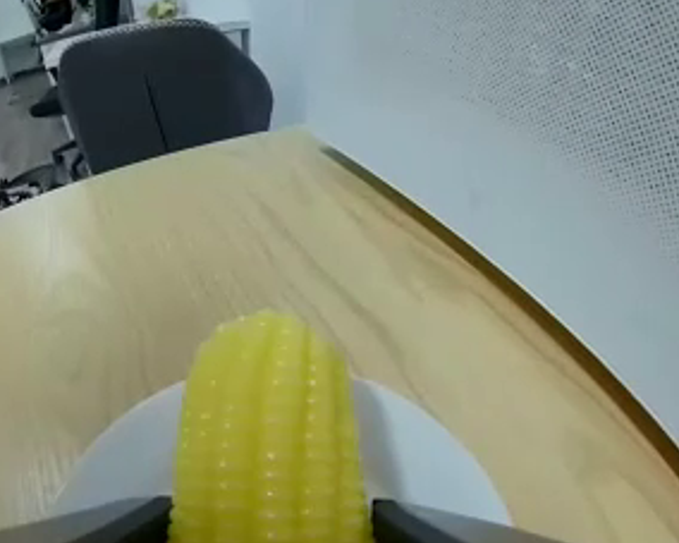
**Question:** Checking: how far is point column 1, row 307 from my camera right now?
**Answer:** About 156 millimeters.

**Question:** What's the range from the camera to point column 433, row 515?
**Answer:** About 70 millimeters.

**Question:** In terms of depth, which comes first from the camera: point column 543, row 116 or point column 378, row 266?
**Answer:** Point column 543, row 116.

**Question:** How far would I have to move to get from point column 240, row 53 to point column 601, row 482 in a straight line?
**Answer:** About 745 millimeters.

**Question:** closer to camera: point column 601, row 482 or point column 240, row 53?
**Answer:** Point column 601, row 482.

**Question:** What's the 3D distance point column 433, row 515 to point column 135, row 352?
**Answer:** About 140 millimeters.

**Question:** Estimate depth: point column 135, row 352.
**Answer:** About 145 millimeters.

